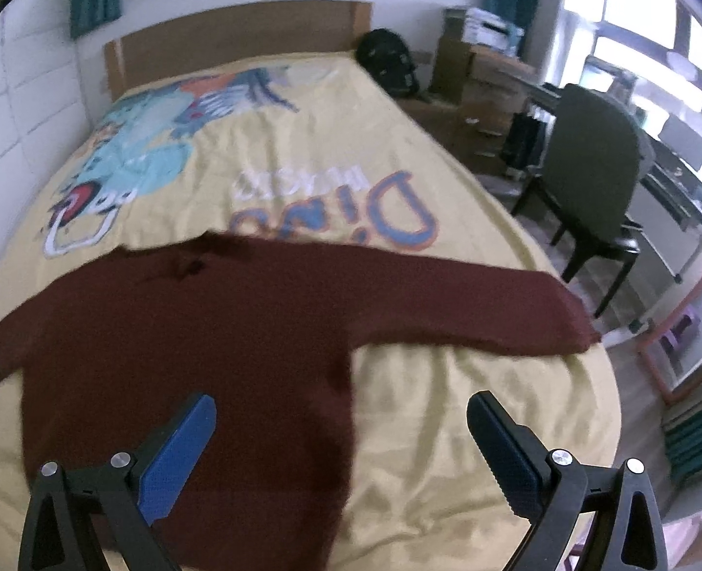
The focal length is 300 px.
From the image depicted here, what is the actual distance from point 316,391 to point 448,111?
5.610 feet

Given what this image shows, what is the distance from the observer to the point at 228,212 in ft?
1.65

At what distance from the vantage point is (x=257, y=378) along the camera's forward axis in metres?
0.30

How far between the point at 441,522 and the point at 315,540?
12.9 cm

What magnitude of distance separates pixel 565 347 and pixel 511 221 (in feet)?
0.94

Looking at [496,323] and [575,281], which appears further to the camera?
[575,281]

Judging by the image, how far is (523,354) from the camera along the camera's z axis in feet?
1.15

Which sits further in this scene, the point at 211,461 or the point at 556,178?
the point at 556,178

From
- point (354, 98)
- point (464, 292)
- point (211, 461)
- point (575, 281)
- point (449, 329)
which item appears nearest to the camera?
point (211, 461)

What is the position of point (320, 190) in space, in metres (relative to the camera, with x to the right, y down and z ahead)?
(-0.058, -0.186, 0.566)

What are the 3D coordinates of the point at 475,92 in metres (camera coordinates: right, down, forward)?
(0.714, -1.119, 1.371)

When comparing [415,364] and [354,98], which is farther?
[354,98]

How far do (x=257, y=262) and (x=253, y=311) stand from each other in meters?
0.09

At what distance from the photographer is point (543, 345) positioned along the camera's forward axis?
354mm

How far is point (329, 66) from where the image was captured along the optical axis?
1.21m

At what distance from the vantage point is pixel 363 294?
38.2cm

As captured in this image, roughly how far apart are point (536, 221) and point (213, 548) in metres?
1.99

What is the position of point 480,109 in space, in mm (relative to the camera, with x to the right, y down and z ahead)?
(767, -1056, 1458)

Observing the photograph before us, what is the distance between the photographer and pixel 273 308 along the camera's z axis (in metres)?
0.36

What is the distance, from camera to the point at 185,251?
0.42m

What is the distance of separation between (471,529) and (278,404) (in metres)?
0.25

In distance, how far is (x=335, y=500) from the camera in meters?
0.23

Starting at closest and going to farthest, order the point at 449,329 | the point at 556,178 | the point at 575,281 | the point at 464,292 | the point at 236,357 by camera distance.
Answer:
the point at 236,357, the point at 449,329, the point at 464,292, the point at 556,178, the point at 575,281
